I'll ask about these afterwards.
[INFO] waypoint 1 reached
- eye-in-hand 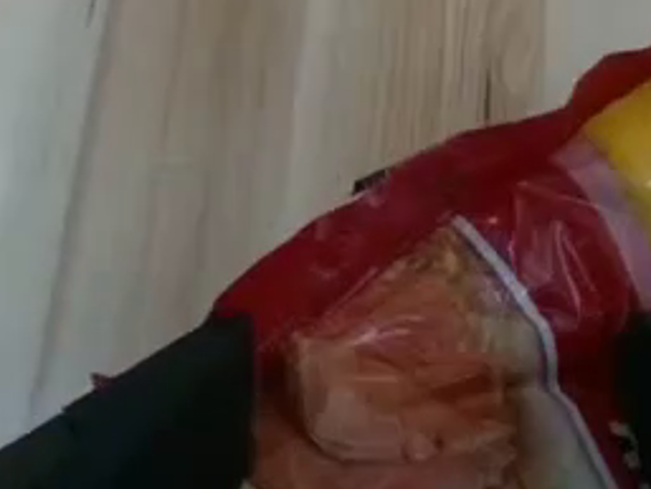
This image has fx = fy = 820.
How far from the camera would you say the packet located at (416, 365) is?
9.7 centimetres

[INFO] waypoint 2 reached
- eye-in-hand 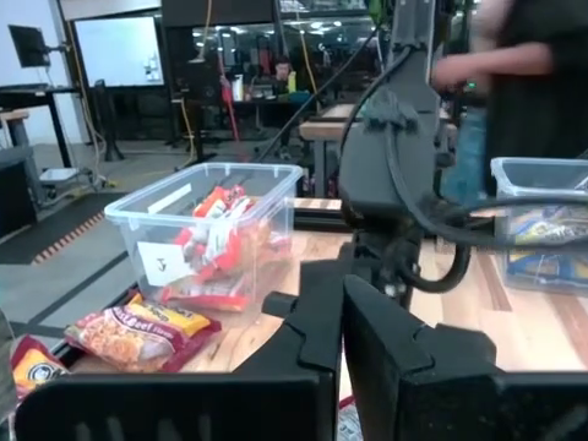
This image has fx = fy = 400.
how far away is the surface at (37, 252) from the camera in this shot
308.4 centimetres

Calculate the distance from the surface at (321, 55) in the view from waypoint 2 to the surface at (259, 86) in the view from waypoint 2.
81.9 centimetres

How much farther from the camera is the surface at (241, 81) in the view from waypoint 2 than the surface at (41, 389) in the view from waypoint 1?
450.4 centimetres

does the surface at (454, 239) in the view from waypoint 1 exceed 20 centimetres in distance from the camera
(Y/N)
N

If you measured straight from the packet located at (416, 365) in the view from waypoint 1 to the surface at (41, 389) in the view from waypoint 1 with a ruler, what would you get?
6.3 centimetres

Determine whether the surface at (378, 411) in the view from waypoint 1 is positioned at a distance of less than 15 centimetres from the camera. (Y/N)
Y

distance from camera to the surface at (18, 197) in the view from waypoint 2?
352.0 centimetres

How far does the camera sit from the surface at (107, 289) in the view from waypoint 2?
249.7 centimetres

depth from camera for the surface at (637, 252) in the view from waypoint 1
9.7 centimetres

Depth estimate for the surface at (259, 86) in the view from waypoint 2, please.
462.8 centimetres

